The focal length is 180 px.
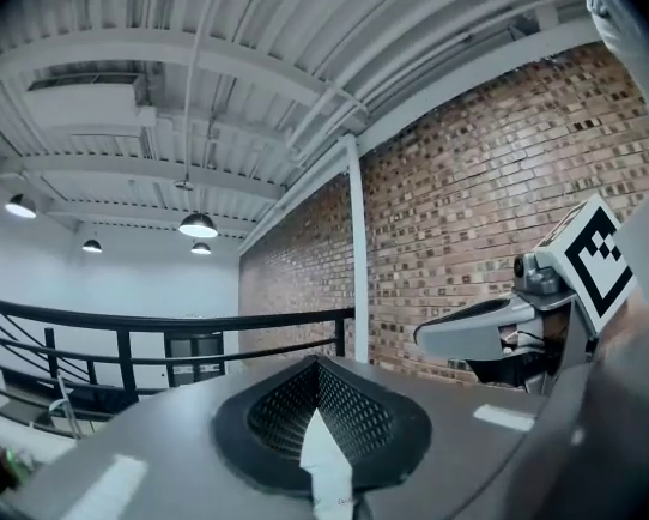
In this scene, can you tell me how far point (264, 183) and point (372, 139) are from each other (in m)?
2.072

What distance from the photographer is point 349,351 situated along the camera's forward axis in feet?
5.019

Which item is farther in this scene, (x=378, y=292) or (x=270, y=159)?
(x=270, y=159)

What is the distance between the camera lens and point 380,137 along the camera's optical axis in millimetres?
1448

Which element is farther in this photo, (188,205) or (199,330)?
(188,205)

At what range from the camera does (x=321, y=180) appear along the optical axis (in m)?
2.166

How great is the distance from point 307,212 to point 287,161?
2.301 ft

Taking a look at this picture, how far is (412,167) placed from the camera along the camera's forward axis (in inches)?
47.02

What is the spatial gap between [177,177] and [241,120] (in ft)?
4.493

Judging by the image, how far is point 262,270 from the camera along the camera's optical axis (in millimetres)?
3761

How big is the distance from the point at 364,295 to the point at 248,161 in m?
2.536

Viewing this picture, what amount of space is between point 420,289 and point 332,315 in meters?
0.658

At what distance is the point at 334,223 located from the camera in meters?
1.886

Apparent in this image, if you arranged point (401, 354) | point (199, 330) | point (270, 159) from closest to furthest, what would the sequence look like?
point (199, 330)
point (401, 354)
point (270, 159)

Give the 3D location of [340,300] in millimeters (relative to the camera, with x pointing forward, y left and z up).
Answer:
(1705, -156, -385)

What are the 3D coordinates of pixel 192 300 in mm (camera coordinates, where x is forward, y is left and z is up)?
(4687, 4041, -1195)

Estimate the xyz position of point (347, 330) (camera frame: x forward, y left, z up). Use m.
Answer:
(1.577, -0.216, -0.639)

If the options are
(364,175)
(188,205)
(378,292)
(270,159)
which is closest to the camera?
(378,292)

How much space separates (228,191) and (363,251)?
244.9 centimetres

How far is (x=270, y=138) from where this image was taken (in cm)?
175.6

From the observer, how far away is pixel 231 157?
7.517ft

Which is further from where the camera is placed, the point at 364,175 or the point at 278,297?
the point at 278,297

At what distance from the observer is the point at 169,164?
6.658 ft
